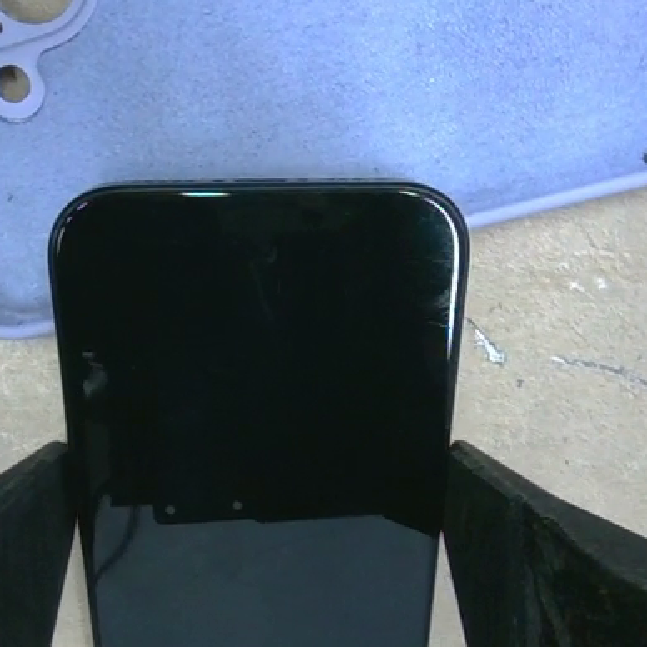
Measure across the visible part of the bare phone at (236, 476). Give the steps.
Real size ≈ 7.1 cm
Opposite edges: (70, 476), (444, 476)
Size in the image = 444 − 70 = 374 px
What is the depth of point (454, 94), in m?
0.132
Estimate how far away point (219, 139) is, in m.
0.134
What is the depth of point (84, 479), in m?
0.136
